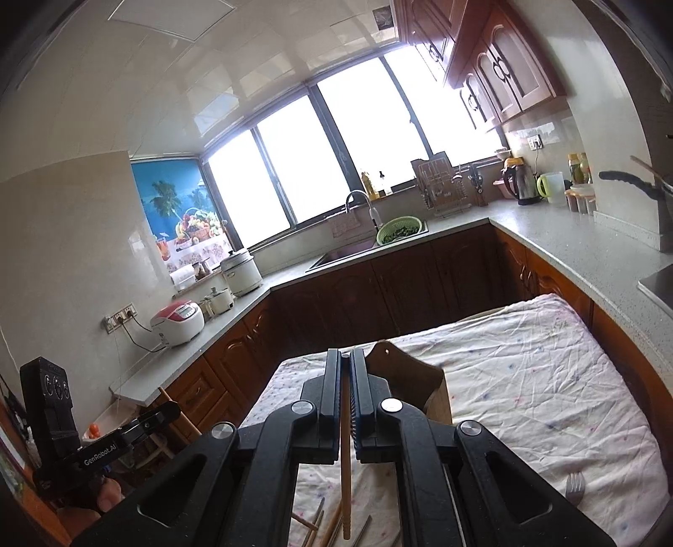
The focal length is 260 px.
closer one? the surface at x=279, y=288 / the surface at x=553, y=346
surface at x=553, y=346
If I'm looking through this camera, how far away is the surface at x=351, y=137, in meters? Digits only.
1.87
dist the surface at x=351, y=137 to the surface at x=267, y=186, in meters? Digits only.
0.89
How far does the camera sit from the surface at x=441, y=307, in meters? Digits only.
1.44
